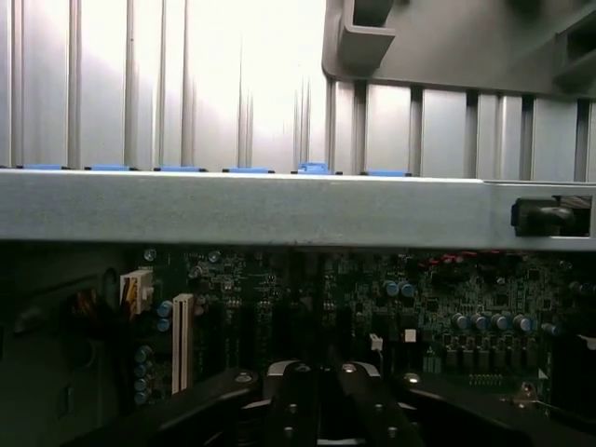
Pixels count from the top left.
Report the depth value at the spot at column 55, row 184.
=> It's 8.5 cm away.
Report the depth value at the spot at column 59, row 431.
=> It's 17.5 cm away.
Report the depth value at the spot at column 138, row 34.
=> It's 24.7 cm away.
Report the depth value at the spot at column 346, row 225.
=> It's 8.6 cm away.
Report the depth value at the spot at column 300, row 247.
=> It's 8.9 cm away.
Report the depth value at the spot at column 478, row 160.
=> It's 25.4 cm away.
